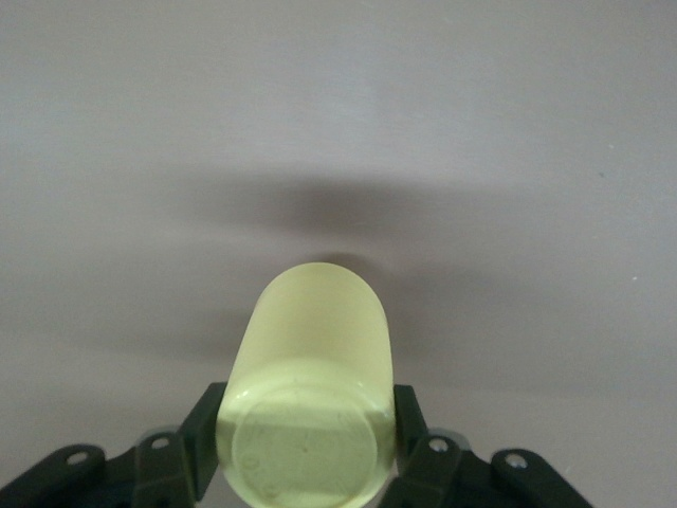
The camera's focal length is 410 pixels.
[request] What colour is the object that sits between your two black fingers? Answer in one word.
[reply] Yellow
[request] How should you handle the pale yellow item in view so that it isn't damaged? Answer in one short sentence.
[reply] Hold it with a gentle, even grip so its sides aren't squeezed out of shape.
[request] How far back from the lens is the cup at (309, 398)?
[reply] 11.9 cm.
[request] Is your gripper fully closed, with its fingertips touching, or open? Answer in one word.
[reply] Open
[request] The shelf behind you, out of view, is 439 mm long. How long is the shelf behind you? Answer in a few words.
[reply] 439 mm
